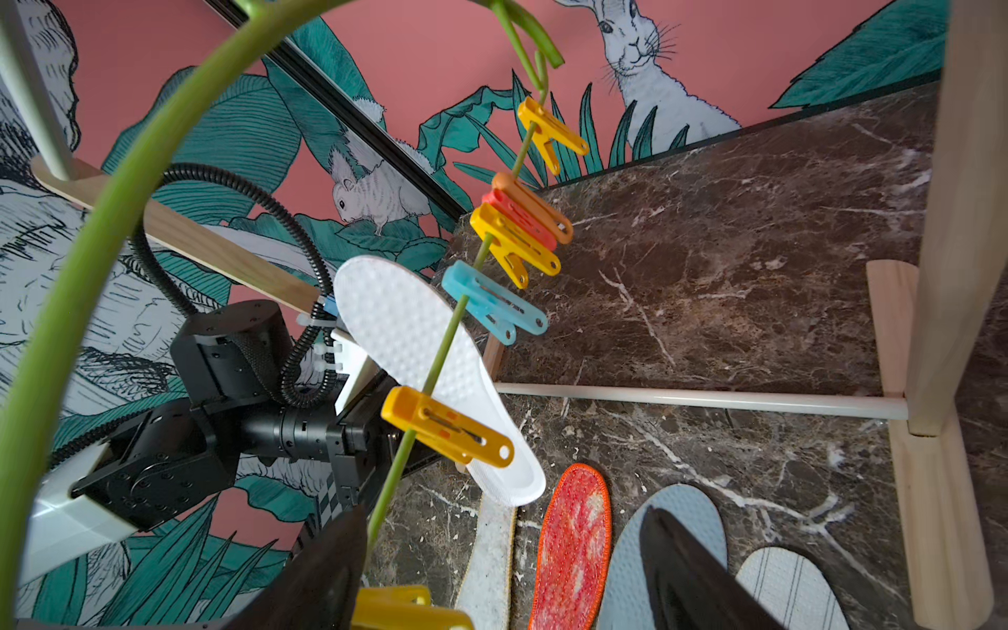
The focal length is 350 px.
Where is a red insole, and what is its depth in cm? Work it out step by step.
Location: (572, 567)
Opposite edges: (539, 544), (610, 552)
Apparent size = sqrt((610 - 539)**2 + (552 - 544)**2) = 71 px
Actual size ~ 7.3 cm
Distance from the camera = focal length * actual size / apparent size = 350 * 7.3 / 71 = 36.0 cm
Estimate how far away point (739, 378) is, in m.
0.314
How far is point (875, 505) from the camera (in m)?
0.230
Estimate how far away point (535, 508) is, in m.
0.395
